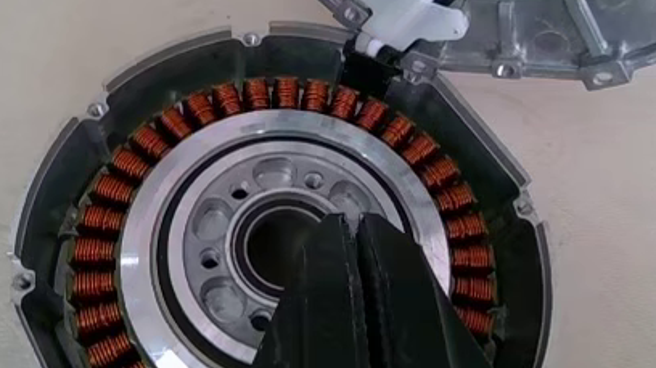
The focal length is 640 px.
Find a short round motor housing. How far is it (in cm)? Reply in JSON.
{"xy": [174, 198], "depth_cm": 10.5}
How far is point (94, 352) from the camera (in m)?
0.095
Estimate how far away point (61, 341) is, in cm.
9.7
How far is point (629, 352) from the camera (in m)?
0.127
